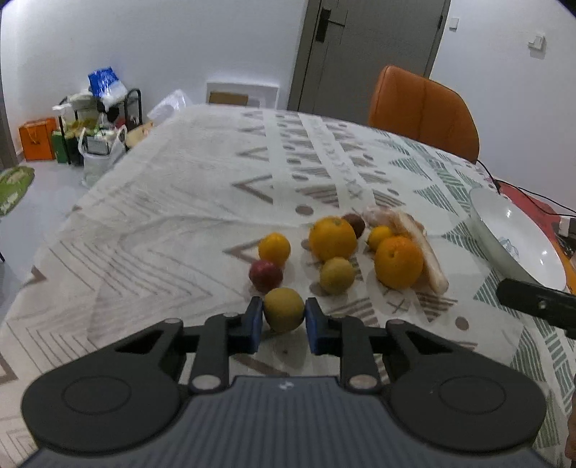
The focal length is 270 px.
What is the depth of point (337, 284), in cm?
18.7
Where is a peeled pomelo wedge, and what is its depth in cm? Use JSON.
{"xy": [431, 259], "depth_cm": 20.2}
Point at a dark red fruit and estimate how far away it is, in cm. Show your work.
Position in the image: (265, 275)
Edge pixels: (251, 281), (279, 267)
Size in pixels = sqrt((279 - 251)^2 + (281 - 267)^2) = 31 px
True size: about 2.1 cm
Depth = focal length * true size / size in pixels = 270 * 2.1 / 31 = 18.3 cm
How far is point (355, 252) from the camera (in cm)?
23.4
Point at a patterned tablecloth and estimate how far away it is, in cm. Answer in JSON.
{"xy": [180, 223], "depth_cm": 21.9}
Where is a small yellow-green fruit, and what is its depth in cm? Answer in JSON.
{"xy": [283, 309], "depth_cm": 14.1}
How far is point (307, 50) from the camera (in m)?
1.314
